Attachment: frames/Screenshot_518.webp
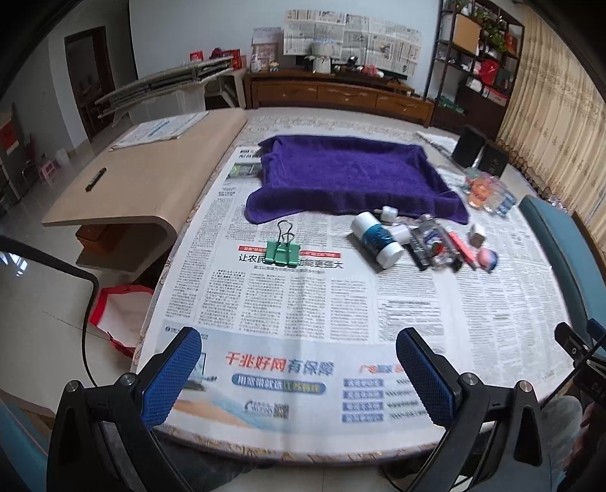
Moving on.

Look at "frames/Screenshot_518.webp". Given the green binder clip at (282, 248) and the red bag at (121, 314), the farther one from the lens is the red bag.
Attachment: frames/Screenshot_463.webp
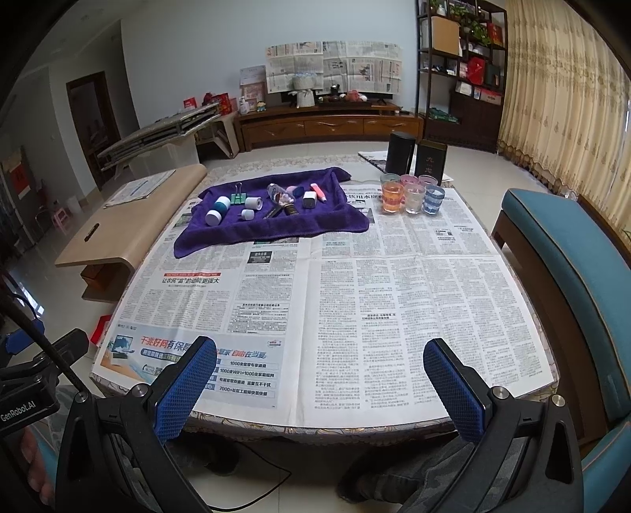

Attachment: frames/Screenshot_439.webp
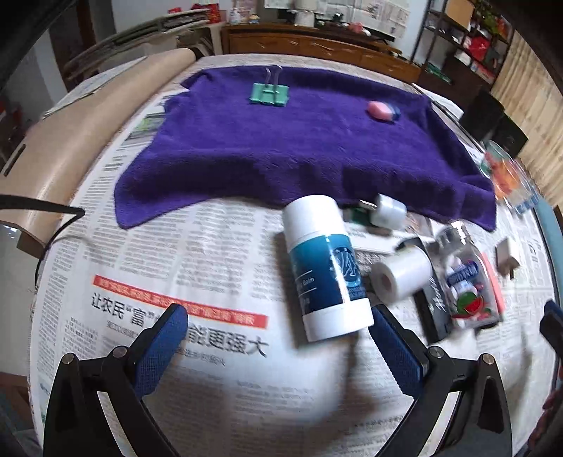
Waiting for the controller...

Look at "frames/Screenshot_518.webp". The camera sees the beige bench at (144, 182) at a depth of thirty-two centimetres.
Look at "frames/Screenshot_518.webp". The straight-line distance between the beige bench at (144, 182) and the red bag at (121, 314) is thirty-seven centimetres.
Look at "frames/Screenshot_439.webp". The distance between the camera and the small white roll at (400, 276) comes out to ten centimetres.
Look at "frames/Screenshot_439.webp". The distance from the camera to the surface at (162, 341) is eight centimetres.
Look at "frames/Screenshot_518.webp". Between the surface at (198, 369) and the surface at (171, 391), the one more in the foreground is the surface at (171, 391).
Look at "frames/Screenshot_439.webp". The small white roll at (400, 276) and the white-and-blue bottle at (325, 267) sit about five centimetres from each other.
